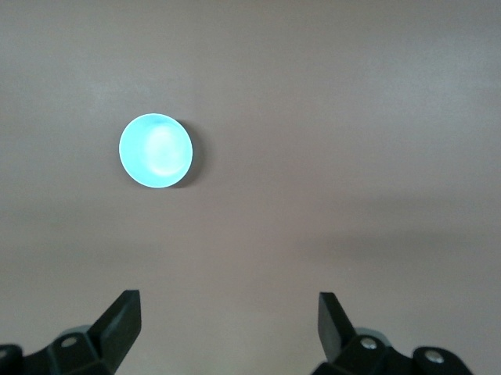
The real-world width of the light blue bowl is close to 0.118 m.
